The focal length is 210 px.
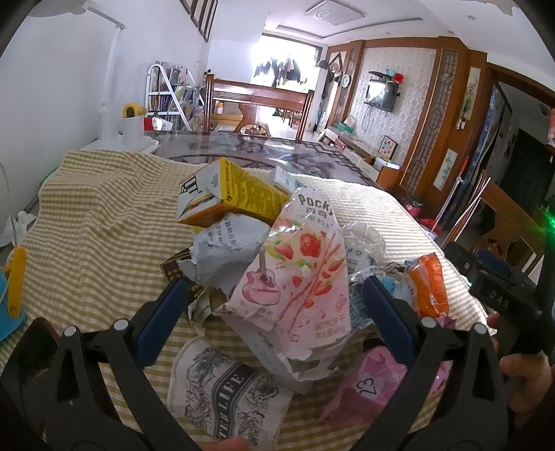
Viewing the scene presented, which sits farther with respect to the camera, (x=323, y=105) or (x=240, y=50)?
(x=323, y=105)

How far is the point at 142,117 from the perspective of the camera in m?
0.41

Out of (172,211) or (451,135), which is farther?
(451,135)

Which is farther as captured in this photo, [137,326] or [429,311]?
[429,311]

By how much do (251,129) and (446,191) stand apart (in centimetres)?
228.6

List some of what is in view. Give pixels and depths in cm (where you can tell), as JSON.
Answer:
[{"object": "crumpled grey paper", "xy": [225, 250], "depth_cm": 13.4}, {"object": "yellow carton", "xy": [236, 194], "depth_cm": 16.0}, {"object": "torn pink strawberry pocky box", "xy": [295, 278]}]

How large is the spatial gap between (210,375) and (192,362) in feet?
0.05

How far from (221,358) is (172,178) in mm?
355

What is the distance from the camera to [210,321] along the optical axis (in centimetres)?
18.4

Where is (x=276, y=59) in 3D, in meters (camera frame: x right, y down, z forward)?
(0.022, -3.833, 4.150)

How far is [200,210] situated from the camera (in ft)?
0.49

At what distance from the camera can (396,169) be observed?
251.9cm

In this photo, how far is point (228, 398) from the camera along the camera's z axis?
9.8 centimetres

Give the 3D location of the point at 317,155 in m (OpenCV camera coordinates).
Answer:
(0.138, -0.211, 0.691)

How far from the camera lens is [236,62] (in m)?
2.93

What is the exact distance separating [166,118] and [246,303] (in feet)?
3.94

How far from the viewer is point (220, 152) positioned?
0.55 metres

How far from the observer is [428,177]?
83.00 inches
